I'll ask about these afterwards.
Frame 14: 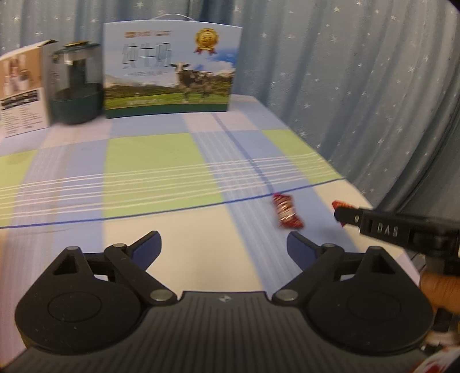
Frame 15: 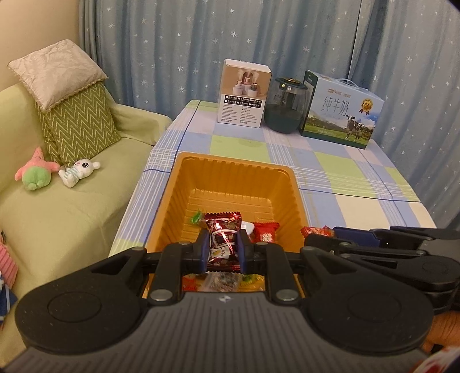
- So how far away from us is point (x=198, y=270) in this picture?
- 9.4 cm
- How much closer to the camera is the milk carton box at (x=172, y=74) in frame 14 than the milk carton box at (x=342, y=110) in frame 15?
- 20.7 cm
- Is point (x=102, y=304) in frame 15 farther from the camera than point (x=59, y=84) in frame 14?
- Nope
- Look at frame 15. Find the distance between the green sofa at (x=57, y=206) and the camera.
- 68.1 cm
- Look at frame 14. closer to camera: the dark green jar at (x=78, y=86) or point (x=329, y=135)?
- The dark green jar at (x=78, y=86)
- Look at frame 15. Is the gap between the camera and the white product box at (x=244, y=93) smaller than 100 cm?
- Yep
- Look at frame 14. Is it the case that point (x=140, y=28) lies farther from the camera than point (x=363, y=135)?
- Nope
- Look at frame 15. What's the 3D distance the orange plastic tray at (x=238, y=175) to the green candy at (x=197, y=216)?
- 11.2 cm
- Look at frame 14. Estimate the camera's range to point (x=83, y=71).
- 31.6 cm
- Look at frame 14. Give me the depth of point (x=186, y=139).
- 36.1 cm
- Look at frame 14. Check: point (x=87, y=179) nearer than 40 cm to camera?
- Yep
